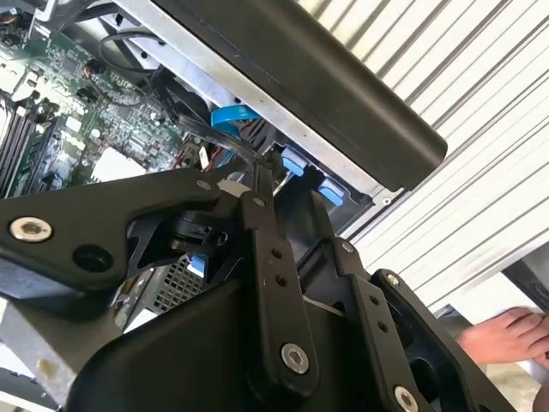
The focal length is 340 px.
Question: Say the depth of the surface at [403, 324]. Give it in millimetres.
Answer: About 107 millimetres.

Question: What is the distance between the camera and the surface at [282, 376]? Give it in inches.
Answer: About 2.4 inches.

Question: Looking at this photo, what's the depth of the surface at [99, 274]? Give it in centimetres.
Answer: About 6.6 centimetres.

